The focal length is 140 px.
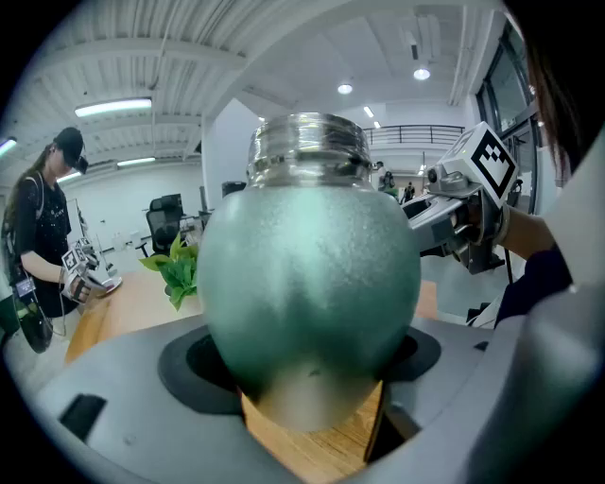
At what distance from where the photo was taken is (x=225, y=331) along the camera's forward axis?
1.81 inches
